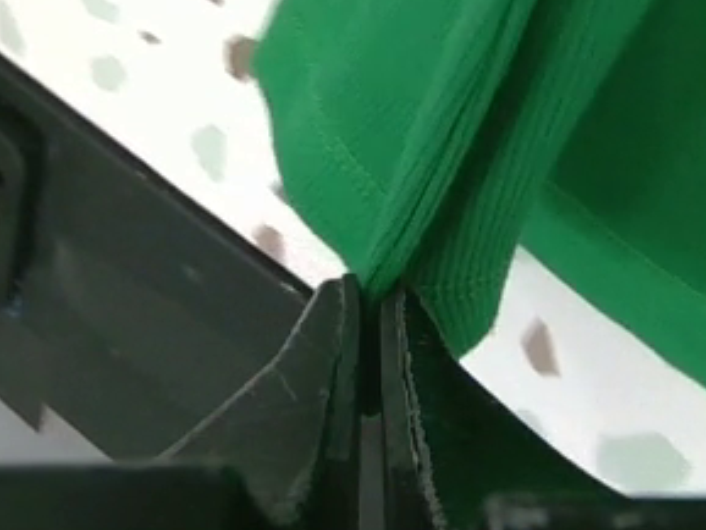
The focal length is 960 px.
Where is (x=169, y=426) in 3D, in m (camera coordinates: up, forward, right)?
(-0.047, 0.292, -0.054)

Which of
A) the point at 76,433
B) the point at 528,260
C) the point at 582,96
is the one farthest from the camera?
the point at 76,433

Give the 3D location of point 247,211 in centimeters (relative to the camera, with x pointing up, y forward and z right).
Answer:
(1.4, 23.9, -2.6)

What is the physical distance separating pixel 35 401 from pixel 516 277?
0.632ft

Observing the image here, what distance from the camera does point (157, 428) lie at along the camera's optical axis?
0.295m

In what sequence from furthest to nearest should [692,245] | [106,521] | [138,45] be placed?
[138,45] > [692,245] > [106,521]

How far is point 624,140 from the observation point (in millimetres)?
168

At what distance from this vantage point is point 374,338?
120mm

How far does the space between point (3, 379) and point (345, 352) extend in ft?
0.825

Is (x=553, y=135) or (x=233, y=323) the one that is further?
(x=233, y=323)

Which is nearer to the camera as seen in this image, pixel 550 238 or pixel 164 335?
pixel 550 238

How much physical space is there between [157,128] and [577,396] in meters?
0.122

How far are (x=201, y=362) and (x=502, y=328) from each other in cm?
9.6

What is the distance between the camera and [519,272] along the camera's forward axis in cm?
20.3

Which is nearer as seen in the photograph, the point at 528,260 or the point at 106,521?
the point at 106,521

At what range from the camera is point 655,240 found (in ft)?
0.574

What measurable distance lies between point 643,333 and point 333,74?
0.081 metres

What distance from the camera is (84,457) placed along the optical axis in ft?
1.072

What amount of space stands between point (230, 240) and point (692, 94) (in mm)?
126

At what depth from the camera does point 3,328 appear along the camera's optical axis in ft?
1.038

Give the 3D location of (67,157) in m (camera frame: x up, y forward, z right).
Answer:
(0.030, 0.264, -0.078)

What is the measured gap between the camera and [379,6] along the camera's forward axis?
15.1cm

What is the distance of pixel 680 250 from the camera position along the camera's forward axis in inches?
6.82
